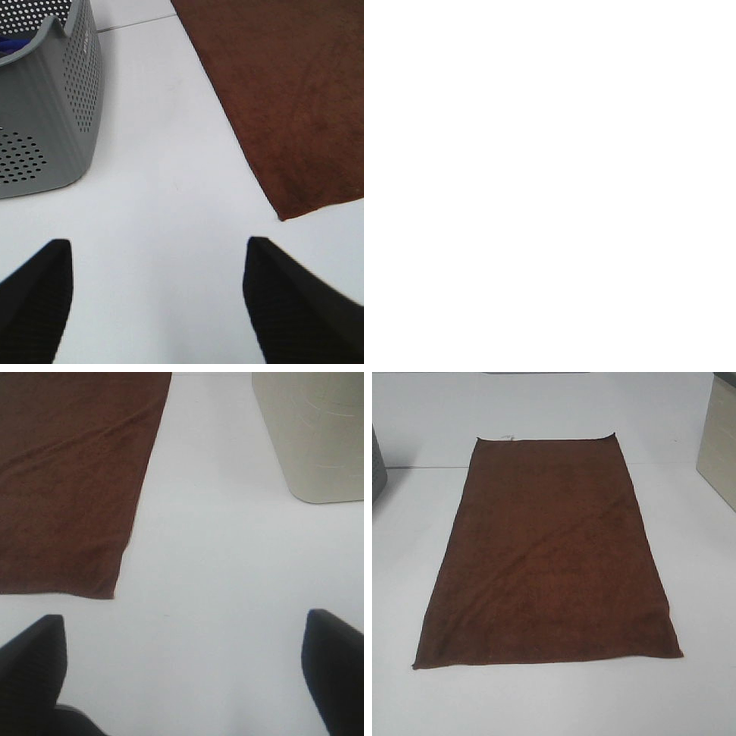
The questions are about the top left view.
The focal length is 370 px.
Query: Estimate how far from the lens the basket located at <22, 129> is.
Result: Around 0.369 m.
Query: Estimate how far from the lens the point at <20, 349> is.
Result: Around 0.078 m.
Query: Estimate how far from the lens the point at <102, 171> is.
Result: Around 0.475 m.
Query: Estimate how far from the lens the point at <301, 273> is.
Result: Around 0.097 m.
